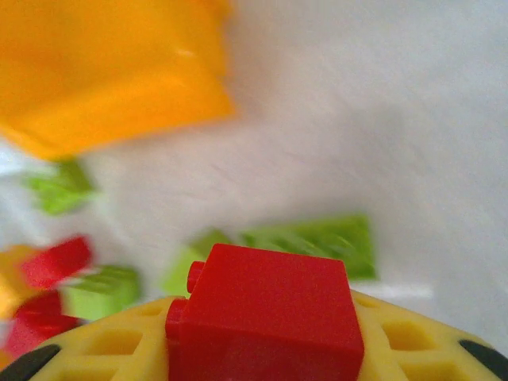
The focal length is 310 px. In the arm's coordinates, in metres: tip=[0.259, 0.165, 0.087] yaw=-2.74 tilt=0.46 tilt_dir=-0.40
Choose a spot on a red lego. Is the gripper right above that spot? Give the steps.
Red lego: at (266, 305)
Going straight down, the gripper lands at: (298, 243)
Offset right in the picture ≈ 0.011 m, ignoring height (the point only appears left of the landing spot because of the viewpoint)
Offset up in the picture ≈ 0.016 m, ignoring height (the point only appears below the landing spot because of the viewpoint)
Picture right, in the arm's axes = (cos(yaw), sin(yaw)) = (cos(-2.74), sin(-2.74)) = (-0.920, -0.391)
Picture up, in the arm's axes = (-sin(yaw), cos(yaw)) = (0.391, -0.920)
Move = offset right × picture right + offset up × picture up = 0.011 × (-0.920, -0.391) + 0.016 × (0.391, -0.920) = (-0.004, -0.019) m
New position = tip + move = (0.259, 0.165) + (-0.004, -0.019) = (0.255, 0.146) m
Distance to move = √((-0.004)² + (-0.019)²) = 0.019 m
Lined up (within 0.02 m)? 0.019 < 0.02, so yes
